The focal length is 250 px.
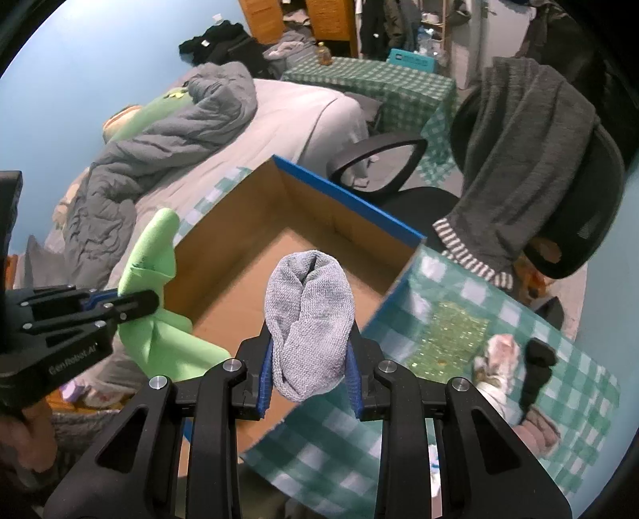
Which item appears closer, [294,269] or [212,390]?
[212,390]

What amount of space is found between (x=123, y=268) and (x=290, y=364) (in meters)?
1.016

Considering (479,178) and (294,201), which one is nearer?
(294,201)

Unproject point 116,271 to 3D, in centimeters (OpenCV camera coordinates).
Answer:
(-79.4, 5.3, 79.0)

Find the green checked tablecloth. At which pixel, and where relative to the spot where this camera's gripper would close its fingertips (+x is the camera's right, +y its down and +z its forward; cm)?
[459,295], offset (20.0, 1.3, 15.6)

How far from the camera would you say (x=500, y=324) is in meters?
0.253

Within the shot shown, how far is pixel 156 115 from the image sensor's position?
0.991 m

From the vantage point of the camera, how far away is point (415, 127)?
3.994 ft

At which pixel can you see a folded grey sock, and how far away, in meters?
(309, 319), 0.102 meters

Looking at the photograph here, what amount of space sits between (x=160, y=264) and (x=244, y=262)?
0.215 m

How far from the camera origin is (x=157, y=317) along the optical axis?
0.526 feet

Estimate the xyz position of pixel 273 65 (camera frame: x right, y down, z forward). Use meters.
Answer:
(-0.284, -1.540, 1.511)

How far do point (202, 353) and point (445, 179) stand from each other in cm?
143.6

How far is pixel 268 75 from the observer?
1.548 metres

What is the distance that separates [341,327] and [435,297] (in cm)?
24.4

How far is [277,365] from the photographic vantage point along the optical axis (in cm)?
9.0

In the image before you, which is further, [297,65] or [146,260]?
[297,65]

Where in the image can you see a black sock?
(537, 371)

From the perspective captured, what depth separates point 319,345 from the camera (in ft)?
0.314

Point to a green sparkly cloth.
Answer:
(455, 331)

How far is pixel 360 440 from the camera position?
235mm

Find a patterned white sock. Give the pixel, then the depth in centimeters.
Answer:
[495,359], 21.8 centimeters
